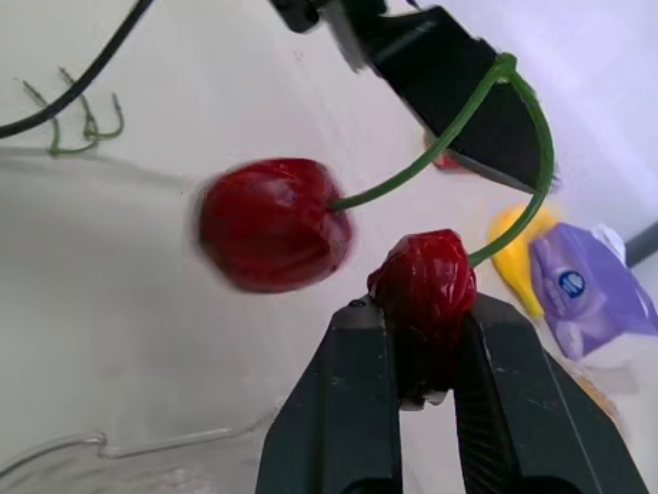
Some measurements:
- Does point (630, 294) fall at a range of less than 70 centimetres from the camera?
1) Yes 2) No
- 1
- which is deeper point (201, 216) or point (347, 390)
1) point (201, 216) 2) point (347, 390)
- 1
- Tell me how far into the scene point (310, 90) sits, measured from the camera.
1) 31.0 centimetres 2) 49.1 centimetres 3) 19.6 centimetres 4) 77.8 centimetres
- 2
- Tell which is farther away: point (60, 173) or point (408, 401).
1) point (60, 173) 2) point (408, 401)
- 1
